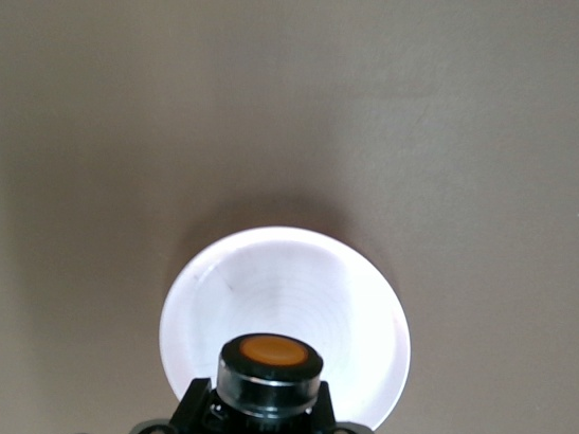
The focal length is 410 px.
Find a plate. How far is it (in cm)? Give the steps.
Position in the image: (297, 286)
Endpoints: (164, 301), (408, 340)
Size in the image = sqrt((408 - 164)^2 + (340 - 301)^2) = 247 px
Actual size ≈ 18.2 cm
Depth = focal length * actual size / size in the image = 410 * 18.2 / 247 = 30.2 cm
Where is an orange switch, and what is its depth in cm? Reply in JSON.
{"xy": [269, 376], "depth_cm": 13.1}
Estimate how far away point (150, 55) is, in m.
0.284
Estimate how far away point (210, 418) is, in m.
0.139
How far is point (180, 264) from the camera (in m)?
0.316
